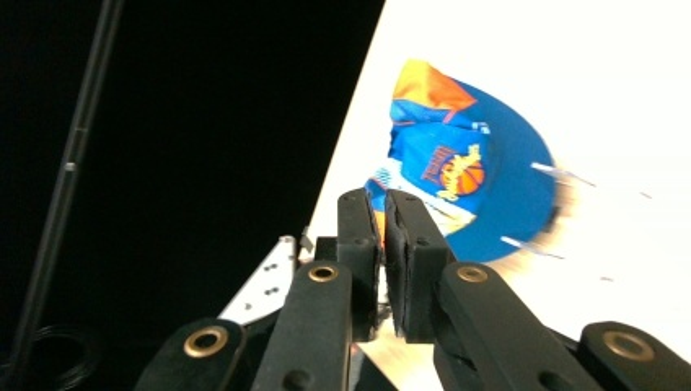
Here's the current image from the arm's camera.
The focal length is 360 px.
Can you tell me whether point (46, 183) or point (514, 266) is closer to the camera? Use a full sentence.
Of point (46, 183) and point (514, 266), the shallower in depth is point (514, 266).
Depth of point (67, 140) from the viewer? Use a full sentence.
The range from the camera to point (67, 140) is 95.1 centimetres.
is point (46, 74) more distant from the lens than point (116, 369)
no
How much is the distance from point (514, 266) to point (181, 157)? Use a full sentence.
Going straight from point (514, 266) to point (181, 157) covers 104.9 centimetres.
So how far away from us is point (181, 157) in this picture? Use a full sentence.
The distance from the camera to point (181, 157) is 112.3 centimetres.
